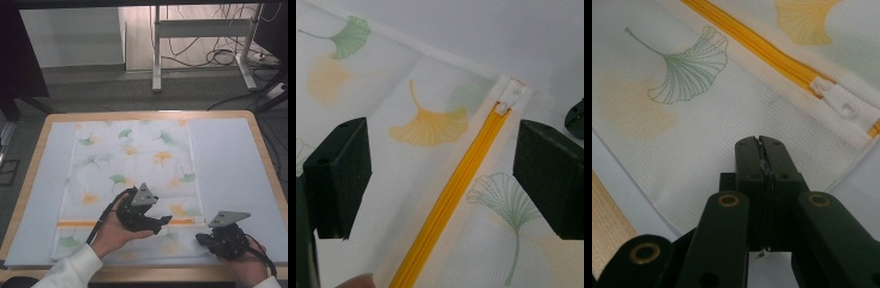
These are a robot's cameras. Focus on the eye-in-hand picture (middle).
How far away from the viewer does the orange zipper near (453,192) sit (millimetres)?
155 millimeters

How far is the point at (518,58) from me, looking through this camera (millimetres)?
228 millimeters

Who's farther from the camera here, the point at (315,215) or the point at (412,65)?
The point at (412,65)

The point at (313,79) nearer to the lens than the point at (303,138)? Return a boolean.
False

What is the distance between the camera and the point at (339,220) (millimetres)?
74 millimeters

